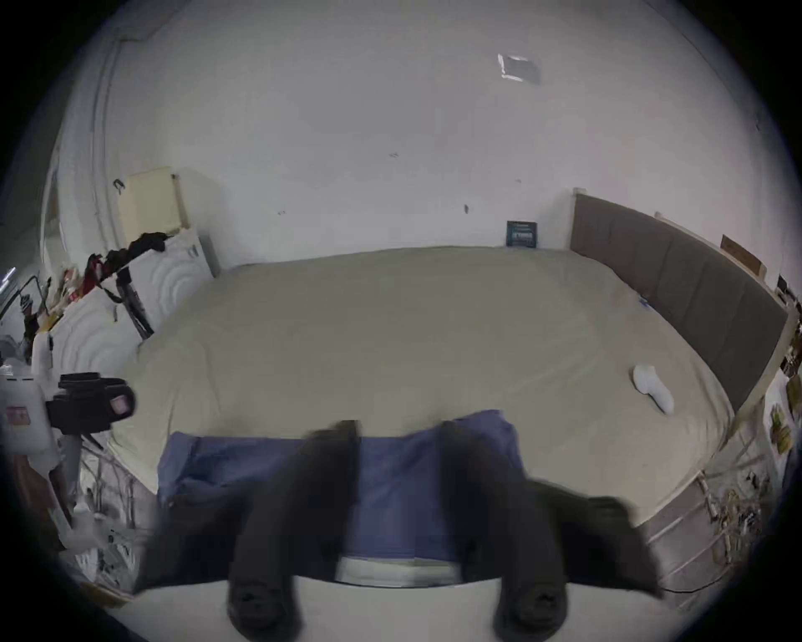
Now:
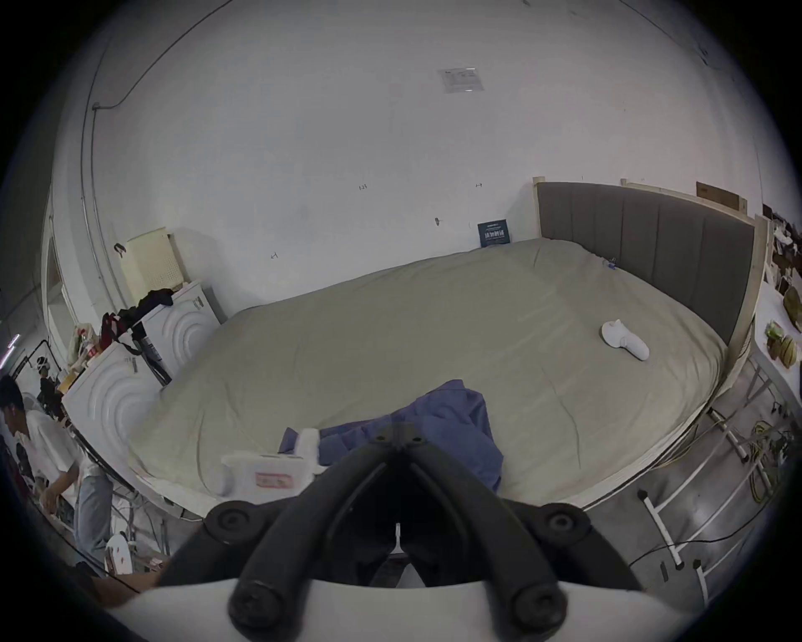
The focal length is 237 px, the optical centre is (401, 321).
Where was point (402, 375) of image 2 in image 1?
[417, 385]
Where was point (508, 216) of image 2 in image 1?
[540, 220]
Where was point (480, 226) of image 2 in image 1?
[509, 223]
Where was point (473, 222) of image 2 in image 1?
[504, 218]
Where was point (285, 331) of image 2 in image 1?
[282, 299]
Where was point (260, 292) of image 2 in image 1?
[261, 249]
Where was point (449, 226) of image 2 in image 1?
[477, 217]
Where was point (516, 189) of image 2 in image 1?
[553, 195]
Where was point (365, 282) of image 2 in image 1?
[377, 258]
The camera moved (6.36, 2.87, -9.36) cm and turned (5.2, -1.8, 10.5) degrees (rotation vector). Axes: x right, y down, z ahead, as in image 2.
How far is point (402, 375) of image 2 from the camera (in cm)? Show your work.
In image 1: (417, 385)
Lens distortion: small
Without the rotation = (417, 385) rotated by (-5.2, 1.8, -10.5) degrees = (439, 404)
Shift in x = 439 - 402 = 37 px
Pixels from centre = 439 - 401 = 38 px
Depth = (focal length * move right - pixels from centre * move ahead) / shift = (237 * 6.36 - 38 * (-9.36)) / 37 = (1507.32 - (-355.68)) / 37 = 1863 / 37 = 50.4 cm
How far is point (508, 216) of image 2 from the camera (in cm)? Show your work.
In image 1: (540, 220)
Lens distortion: too large to triangulate
Depth ~ 117.8 cm
